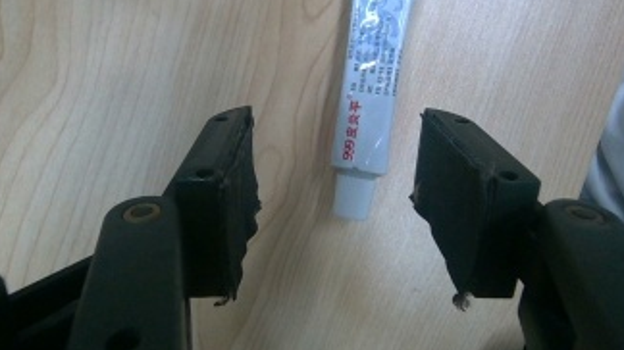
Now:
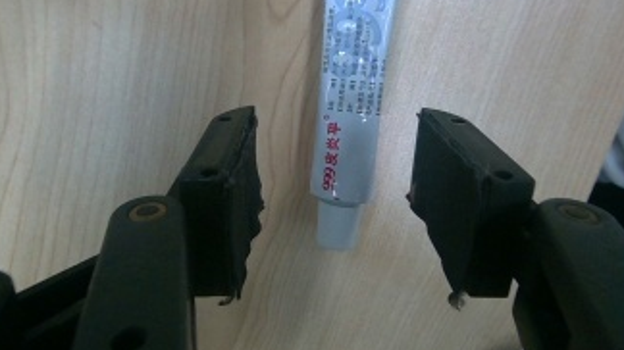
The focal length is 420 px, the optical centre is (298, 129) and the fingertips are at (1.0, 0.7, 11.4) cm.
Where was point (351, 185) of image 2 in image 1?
[369, 156]
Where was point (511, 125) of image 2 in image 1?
[507, 126]
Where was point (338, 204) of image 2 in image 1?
[355, 175]
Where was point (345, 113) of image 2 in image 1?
[365, 94]
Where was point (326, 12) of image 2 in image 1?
[353, 11]
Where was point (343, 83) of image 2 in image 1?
[365, 68]
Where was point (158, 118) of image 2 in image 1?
[198, 97]
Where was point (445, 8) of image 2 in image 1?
[451, 19]
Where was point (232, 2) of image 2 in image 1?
[272, 2]
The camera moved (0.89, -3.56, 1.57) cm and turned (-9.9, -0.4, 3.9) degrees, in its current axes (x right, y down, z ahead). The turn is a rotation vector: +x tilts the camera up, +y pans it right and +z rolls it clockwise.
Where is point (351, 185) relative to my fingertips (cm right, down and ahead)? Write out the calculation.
In image 1: (369, 156)
Lens distortion: small
Corrected for the turn = (369, 156) rotated by (9.9, 0.4, -3.9) degrees = (372, 78)
Shift in y = 78 - 185 = -107 px
Pixels from centre = 78 - 129 = -51 px
Depth = (focal length × move down - pixels from centre × move ahead) / shift = (420 × (-3.56) - (-51) × 1.57) / (-107) = (-1495.2 - (-80.07)) / (-107) = -1415.13 / (-107) = 13.2 cm
Right of the camera = (x - centre x) × depth / focal length = (351 - 298) × 13.2 / 420 = 1.7 cm
Down from the camera = (y - centre y) × depth / focal length = (185 - 129) × 13.2 / 420 = 1.8 cm
From the fingertips = (right, down, depth) - fingertips = (1.7, 1.8, 13.2) - (1.0, 0.7, 11.4) = (0.7, 1.1, 1.8) cm
Between the fingers? no
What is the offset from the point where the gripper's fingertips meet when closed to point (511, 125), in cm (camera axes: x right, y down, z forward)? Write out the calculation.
In image 1: (507, 126)
Lens distortion: small
Corrected for the turn = (507, 126) rotated by (9.9, 0.4, -3.9) degrees = (512, 38)
Shift in y = 38 - 125 = -87 px
Pixels from centre = 38 - 129 = -91 px
Depth = (focal length × move down - pixels from centre × move ahead) / shift = (420 × (-3.56) - (-91) × 1.57) / (-87) = (-1495.2 - (-142.87)) / (-87) = -1352.33 / (-87) = 15.5 cm
Right of the camera = (x - centre x) × depth / focal length = (511 - 298) × 15.5 / 420 = 7.9 cm
Down from the camera = (y - centre y) × depth / focal length = (125 - 129) × 15.5 / 420 = -0.1 cm
From the fingertips = (right, down, depth) - fingertips = (7.9, -0.1, 15.5) - (1.0, 0.7, 11.4) = (6.9, -0.8, 4.1) cm
Between the fingers? no
